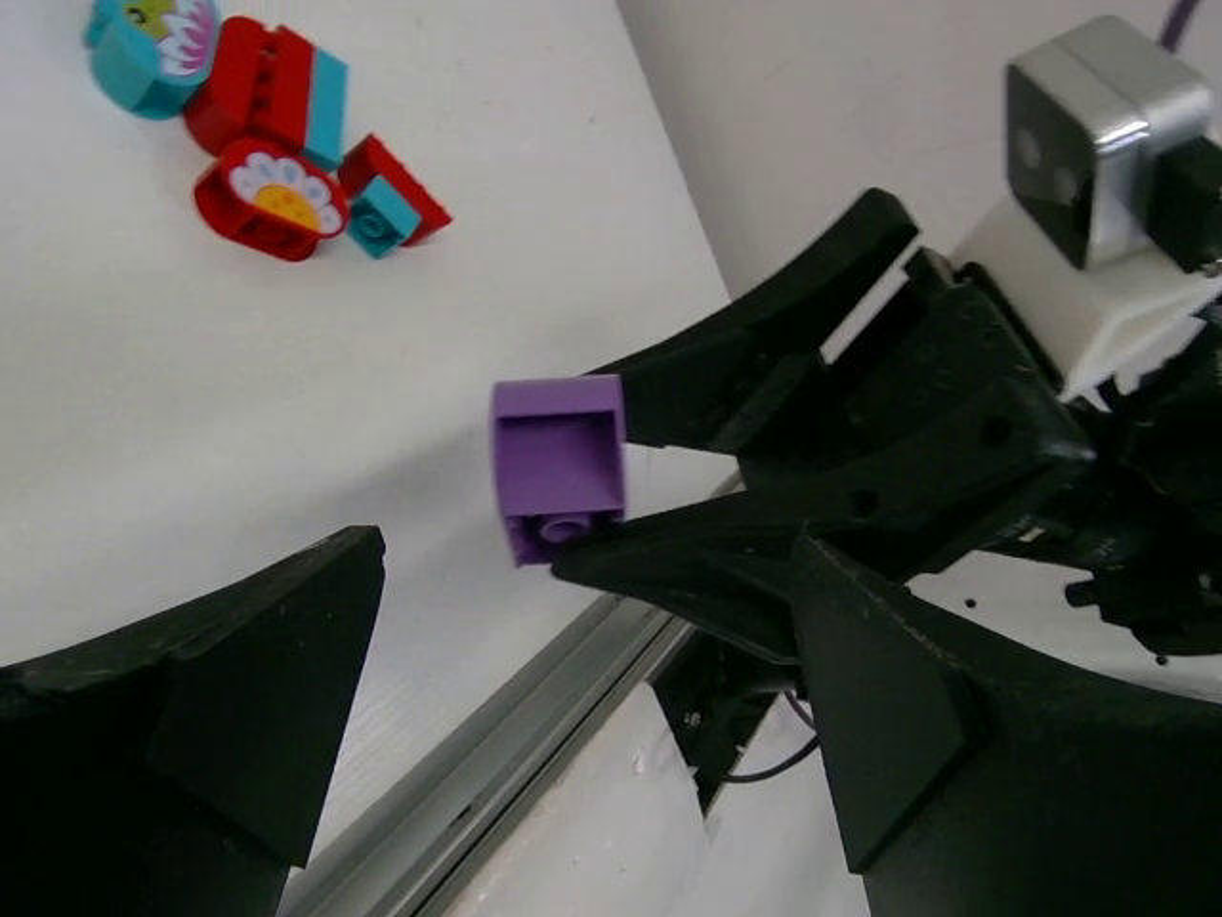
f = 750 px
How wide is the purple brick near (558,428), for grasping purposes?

3.1 centimetres

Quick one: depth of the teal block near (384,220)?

40.1 centimetres

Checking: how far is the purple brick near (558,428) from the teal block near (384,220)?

27.0 centimetres

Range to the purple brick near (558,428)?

18.6 centimetres

